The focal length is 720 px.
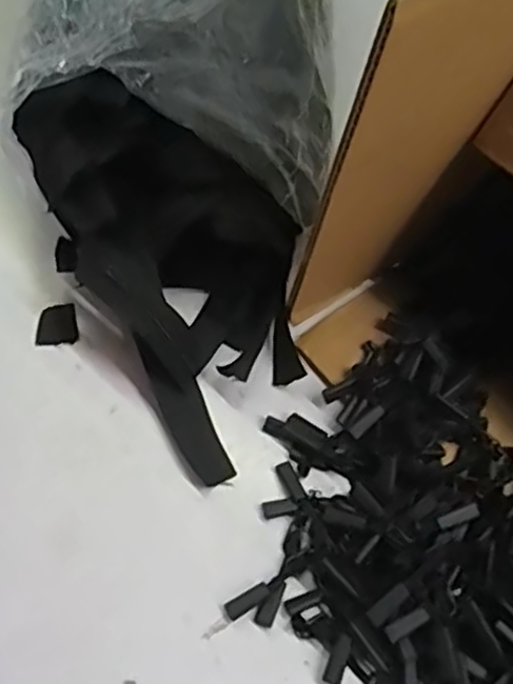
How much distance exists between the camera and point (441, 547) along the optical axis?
1.248 feet

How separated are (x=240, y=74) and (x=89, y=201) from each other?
110mm

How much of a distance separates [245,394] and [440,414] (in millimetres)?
113

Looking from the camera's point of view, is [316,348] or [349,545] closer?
[349,545]

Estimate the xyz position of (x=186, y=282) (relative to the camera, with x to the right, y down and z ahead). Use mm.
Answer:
(-45, -38, 453)

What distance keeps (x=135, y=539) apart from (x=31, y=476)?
0.221 feet

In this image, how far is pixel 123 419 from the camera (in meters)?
0.420

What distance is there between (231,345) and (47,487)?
0.441ft

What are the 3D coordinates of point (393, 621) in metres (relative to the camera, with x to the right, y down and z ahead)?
(0.066, 0.135, 0.369)

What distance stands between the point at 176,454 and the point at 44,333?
0.110 m

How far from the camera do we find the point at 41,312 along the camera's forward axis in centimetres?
43.7

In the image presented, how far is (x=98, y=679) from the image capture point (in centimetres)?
36.2

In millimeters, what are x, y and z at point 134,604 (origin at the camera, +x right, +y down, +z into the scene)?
(-63, 133, 377)

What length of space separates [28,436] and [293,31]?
0.933ft

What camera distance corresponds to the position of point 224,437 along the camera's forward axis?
1.384ft

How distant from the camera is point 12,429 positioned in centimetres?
40.6

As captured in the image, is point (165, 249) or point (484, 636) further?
point (165, 249)

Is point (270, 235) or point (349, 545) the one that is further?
point (270, 235)

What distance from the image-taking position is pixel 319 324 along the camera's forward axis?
18.20 inches

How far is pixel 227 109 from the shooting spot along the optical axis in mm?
359

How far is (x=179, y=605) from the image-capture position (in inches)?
14.96
